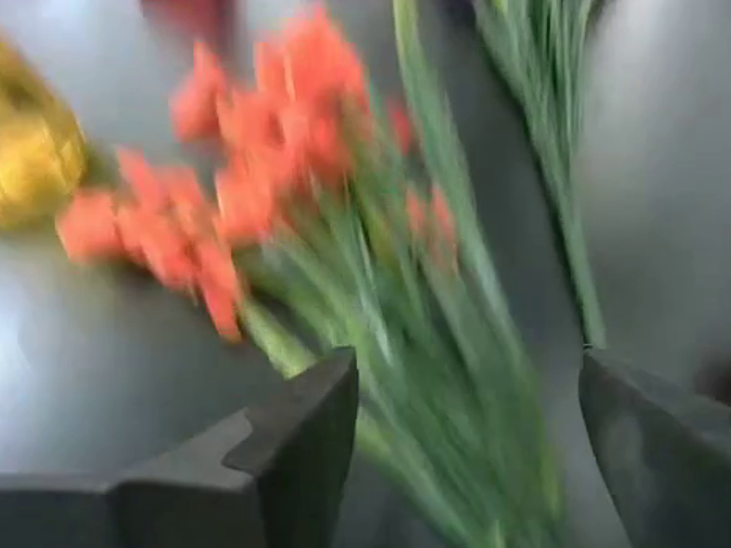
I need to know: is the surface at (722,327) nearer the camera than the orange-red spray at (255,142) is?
yes
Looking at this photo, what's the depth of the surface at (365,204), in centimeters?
Approximately 18.9cm.
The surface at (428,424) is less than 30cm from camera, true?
yes
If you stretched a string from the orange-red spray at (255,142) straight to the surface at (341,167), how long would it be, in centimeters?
It's about 3.1cm.
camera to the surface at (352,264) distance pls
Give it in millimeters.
About 180mm.
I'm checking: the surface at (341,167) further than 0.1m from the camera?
yes
